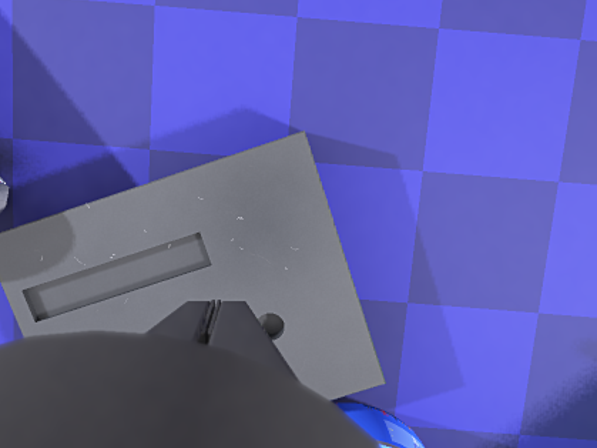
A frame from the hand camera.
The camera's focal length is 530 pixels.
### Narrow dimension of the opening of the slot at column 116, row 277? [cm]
approx. 1.3 cm

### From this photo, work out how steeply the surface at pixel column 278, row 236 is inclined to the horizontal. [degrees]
approx. 0 degrees

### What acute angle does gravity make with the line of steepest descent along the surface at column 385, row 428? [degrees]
approx. 4 degrees

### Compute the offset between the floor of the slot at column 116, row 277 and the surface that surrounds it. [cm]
approx. 0.3 cm

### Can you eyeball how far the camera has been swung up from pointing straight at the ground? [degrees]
approx. 9 degrees

